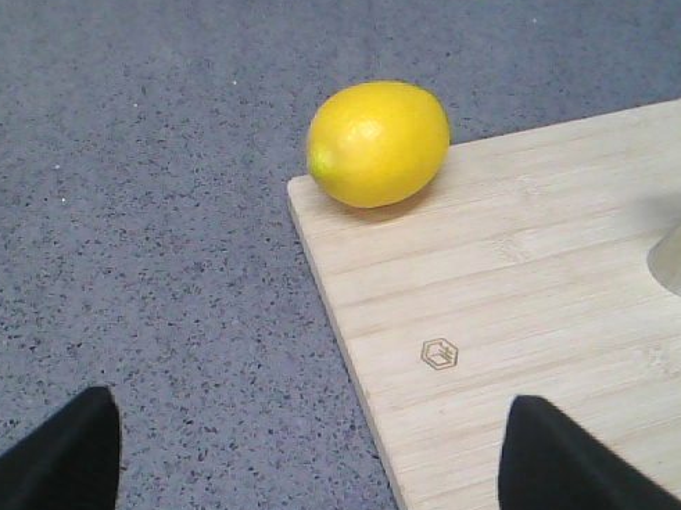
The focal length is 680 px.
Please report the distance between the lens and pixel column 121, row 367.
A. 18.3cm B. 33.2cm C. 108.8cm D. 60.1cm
B.
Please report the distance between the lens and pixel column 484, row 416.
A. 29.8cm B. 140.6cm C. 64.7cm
A.
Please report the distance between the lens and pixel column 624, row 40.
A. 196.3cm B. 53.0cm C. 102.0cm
B.
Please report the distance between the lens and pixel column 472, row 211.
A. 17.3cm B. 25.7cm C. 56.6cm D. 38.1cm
D.
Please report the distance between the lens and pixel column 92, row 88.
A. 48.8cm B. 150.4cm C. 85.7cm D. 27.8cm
A.
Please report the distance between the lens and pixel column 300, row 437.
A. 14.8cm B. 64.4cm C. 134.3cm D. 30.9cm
D.
